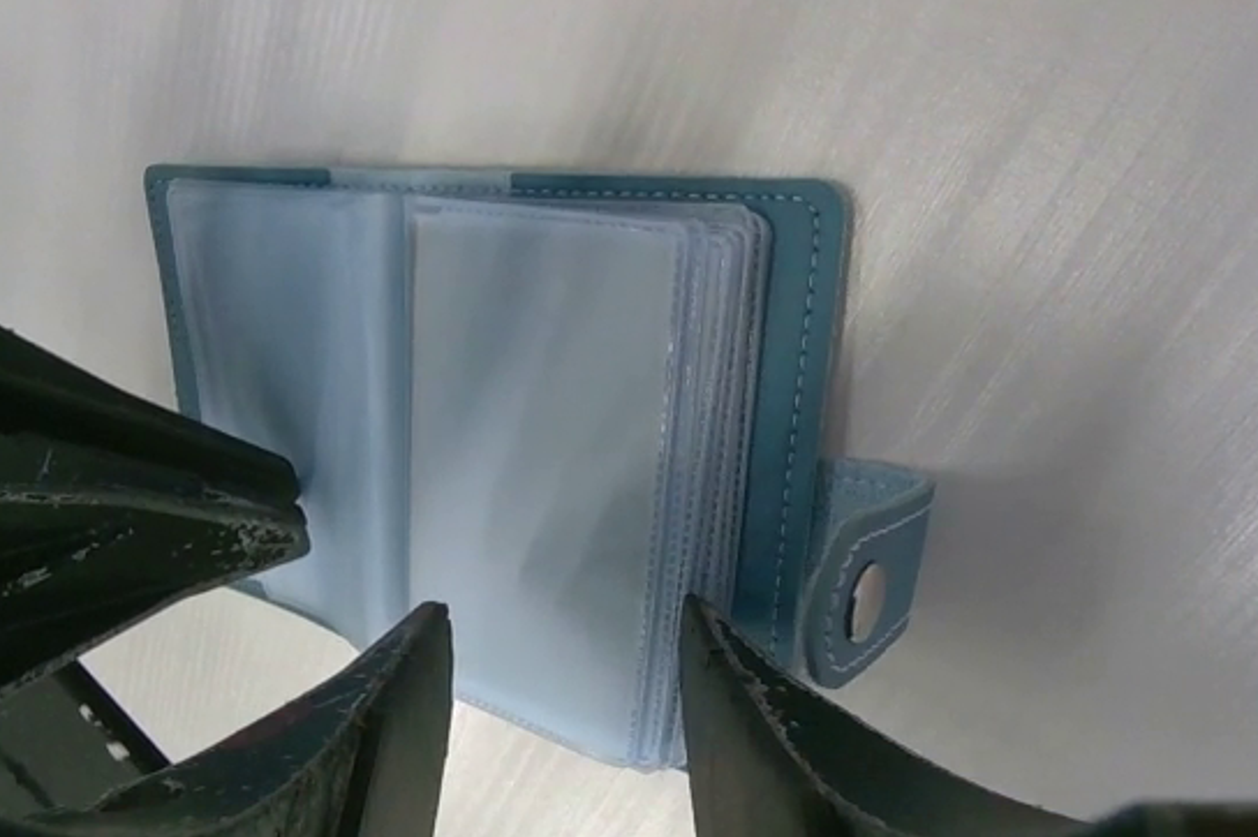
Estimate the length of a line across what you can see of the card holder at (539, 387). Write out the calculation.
True span: about 10.1 cm
Edge pixels: (532, 729), (542, 177)
Span in the image = sqrt((542 - 532)^2 + (729 - 177)^2) = 552 px
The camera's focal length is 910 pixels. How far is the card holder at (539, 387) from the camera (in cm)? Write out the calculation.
Depth = focal length * true span / span in the image = 910 * 10.1 / 552 = 16.7 cm
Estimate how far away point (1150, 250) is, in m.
0.111
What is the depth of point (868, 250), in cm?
12.9
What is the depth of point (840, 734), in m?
0.092
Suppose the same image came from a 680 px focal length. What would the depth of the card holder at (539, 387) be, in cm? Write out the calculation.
Depth = focal length * true span / span in the image = 680 * 10.1 / 552 = 12.4 cm
